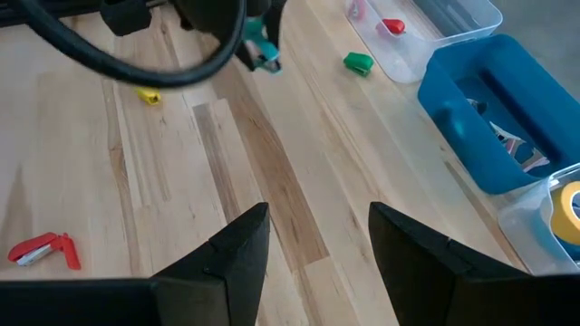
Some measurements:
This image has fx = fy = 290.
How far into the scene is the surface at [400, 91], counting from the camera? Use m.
approximately 0.410 m
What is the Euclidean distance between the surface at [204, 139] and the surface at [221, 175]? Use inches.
approximately 2.1 in
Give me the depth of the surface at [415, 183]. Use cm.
approximately 34.6 cm
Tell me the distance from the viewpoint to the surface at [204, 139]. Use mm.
approximately 353 mm
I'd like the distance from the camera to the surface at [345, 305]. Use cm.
approximately 28.0 cm
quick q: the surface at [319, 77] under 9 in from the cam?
no
